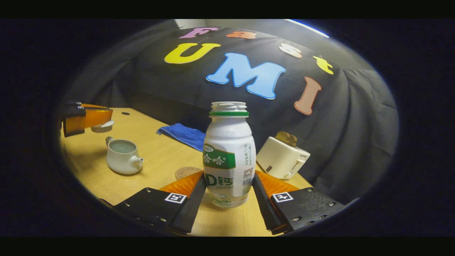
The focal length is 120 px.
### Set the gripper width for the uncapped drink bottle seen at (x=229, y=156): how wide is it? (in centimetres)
5.4

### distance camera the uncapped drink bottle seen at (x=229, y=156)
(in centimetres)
10.4

